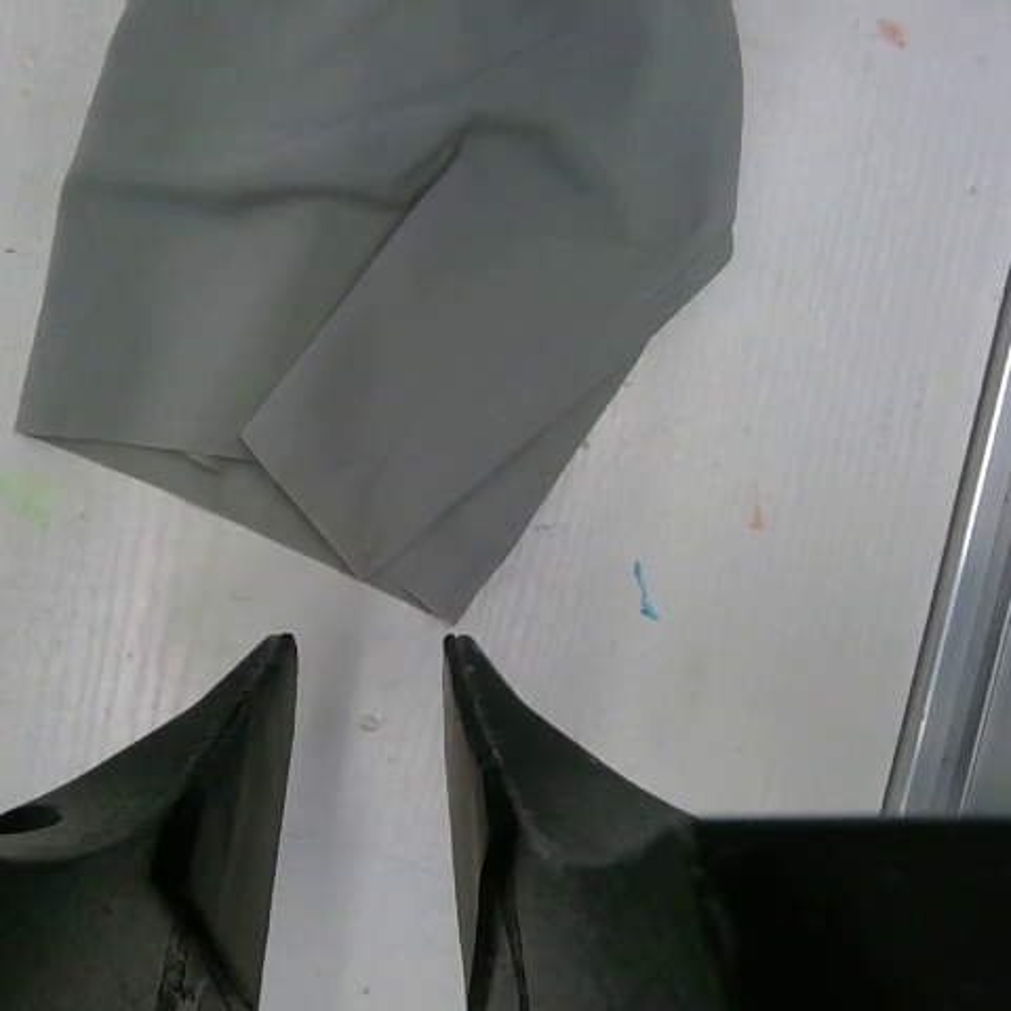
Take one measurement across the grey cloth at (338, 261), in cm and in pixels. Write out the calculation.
Actual span ≈ 15.3 cm
Edges: (62, 208), (661, 324)
Span in pixels = √((661 − 62)² + (324 − 208)²) = 610 px
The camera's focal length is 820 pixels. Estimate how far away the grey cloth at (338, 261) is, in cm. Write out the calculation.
Distance from the camera = focal length × actual span ÷ span in pixels = 820 × 15.3 ÷ 610 = 20.6 cm
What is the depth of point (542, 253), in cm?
20.9
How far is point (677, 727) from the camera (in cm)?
22.2
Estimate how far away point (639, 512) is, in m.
0.217
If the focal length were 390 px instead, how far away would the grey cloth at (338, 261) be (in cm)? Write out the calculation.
Distance from the camera = focal length × actual span ÷ span in pixels = 390 × 15.3 ÷ 610 = 9.8 cm
